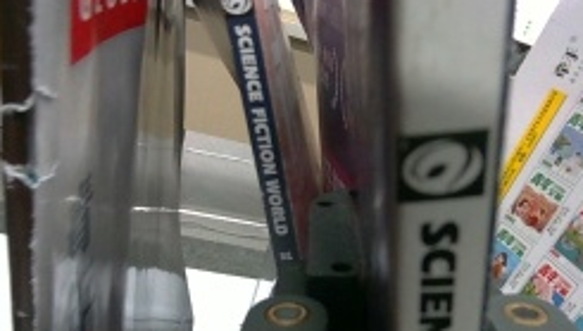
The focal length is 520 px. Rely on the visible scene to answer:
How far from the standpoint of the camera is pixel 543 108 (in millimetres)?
270

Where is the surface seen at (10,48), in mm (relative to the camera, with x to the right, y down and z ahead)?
(-34, -14, 67)

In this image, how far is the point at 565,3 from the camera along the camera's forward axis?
10.57 inches

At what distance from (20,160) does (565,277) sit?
9.69 inches

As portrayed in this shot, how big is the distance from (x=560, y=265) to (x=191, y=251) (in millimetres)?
1436

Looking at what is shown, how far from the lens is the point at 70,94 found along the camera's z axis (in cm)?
8.2

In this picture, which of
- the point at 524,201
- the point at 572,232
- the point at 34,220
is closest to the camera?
the point at 34,220

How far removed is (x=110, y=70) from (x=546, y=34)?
25.1cm

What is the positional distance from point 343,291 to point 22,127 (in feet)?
0.16

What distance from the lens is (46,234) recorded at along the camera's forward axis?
72mm

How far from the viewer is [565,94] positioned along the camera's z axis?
26.1 cm

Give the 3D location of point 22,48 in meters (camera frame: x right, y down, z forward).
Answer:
(-0.033, -0.014, 0.067)

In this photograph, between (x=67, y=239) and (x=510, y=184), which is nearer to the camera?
(x=67, y=239)

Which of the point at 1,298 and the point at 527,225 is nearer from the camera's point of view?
the point at 527,225

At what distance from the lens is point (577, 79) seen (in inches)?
10.12

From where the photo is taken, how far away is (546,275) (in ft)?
0.82

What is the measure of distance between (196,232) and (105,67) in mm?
1644

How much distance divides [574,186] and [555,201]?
0.01 m

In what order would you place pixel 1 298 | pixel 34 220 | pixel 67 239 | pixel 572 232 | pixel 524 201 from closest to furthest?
pixel 34 220
pixel 67 239
pixel 572 232
pixel 524 201
pixel 1 298

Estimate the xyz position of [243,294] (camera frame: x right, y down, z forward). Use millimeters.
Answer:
(-36, 99, 395)

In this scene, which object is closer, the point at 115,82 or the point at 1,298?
the point at 115,82

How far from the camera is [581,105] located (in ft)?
0.83

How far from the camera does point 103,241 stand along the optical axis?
11.8 centimetres
